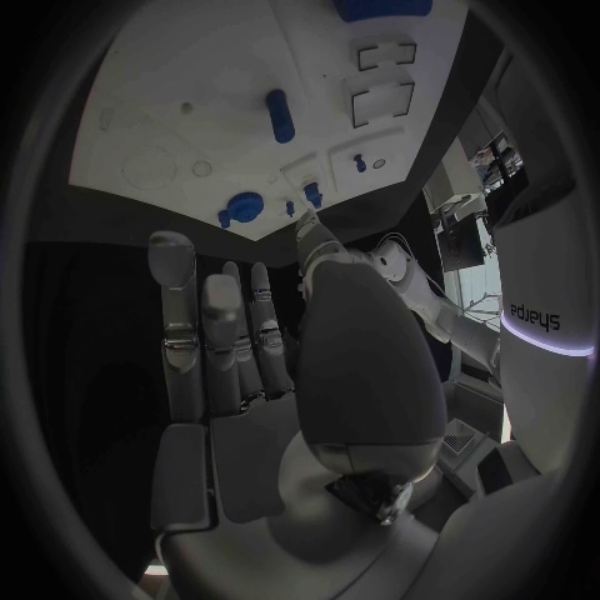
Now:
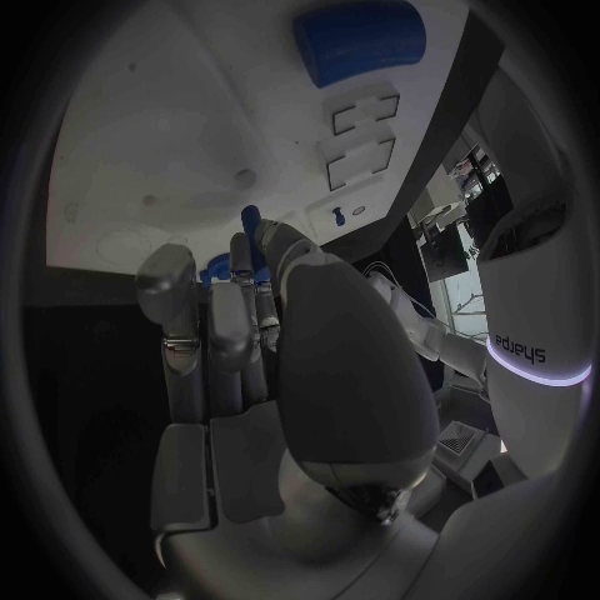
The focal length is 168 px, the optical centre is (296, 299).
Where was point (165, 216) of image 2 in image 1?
[196, 130]
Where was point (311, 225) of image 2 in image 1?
[332, 172]
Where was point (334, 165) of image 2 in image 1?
[358, 100]
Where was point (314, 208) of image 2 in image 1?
[336, 151]
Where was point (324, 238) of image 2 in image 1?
[344, 193]
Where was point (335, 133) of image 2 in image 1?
[360, 69]
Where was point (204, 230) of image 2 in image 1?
[230, 155]
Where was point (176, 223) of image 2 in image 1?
[205, 140]
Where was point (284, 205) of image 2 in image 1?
[308, 143]
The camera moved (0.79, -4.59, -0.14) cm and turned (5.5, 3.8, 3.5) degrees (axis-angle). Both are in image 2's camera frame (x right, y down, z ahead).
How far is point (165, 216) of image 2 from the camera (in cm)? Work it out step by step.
Match in image 1: (196, 130)
Lens distortion: too large to triangulate
Depth by eye ≈ 10.5 cm
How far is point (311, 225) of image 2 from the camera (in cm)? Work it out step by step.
Match in image 1: (332, 172)
Lens distortion: too large to triangulate
Depth by eye ≈ 25.1 cm
